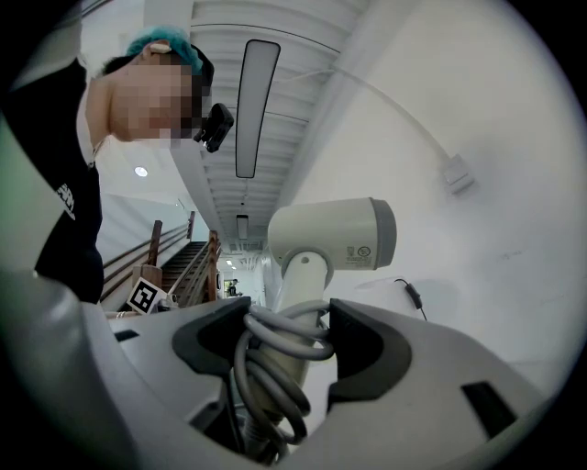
[request] Between the spot at pixel 186,251 and the cream plastic hair dryer at pixel 321,229, which is at greater depth?
[reply] The spot at pixel 186,251.
[request] How far is the spot at pixel 263,173 from me, looking through this camera?
[reply] 188.1 cm.
[request] How far does the small printed label at pixel 359,253 sit from the cream plastic hair dryer at pixel 321,229?
[reply] 4.5 cm.
[request] For my depth test, please say which of the small printed label at pixel 359,253 and the spot at pixel 235,251 is the farther object.
[reply] The spot at pixel 235,251.
[request] Is the separation between the spot at pixel 349,152 and the camera under 200 cm? Yes or no?
[reply] Yes.
